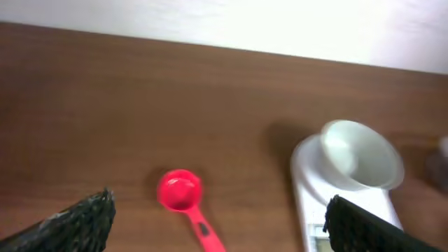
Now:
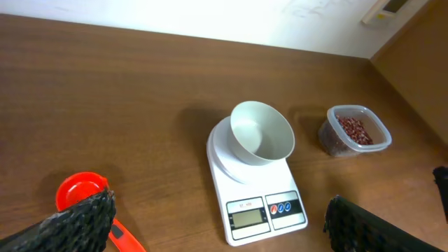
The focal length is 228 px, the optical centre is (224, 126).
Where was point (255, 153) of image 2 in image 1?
[350, 176]
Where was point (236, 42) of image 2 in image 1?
[327, 60]
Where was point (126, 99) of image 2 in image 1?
[219, 109]
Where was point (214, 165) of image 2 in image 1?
[299, 183]
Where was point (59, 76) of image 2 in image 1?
[168, 86]
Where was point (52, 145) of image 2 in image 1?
[158, 143]
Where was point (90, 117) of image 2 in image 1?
[189, 123]
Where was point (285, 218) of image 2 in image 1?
out of view
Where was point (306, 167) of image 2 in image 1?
[409, 204]
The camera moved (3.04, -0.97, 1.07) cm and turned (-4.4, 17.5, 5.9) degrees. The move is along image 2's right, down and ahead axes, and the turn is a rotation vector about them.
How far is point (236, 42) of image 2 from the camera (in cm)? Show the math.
Same point in image 1: (327, 60)
Lens distortion: small
With the camera's turn undone = (327, 60) rotated by (4.4, -17.5, -5.9) degrees = (245, 40)
Parallax in x = 245 - 236 = 9 px, too small to triangulate
Depth ~ 68.2 cm
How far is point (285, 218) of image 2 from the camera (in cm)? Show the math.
Same point in image 1: out of view, so can't triangulate
Depth ~ 37.7 cm
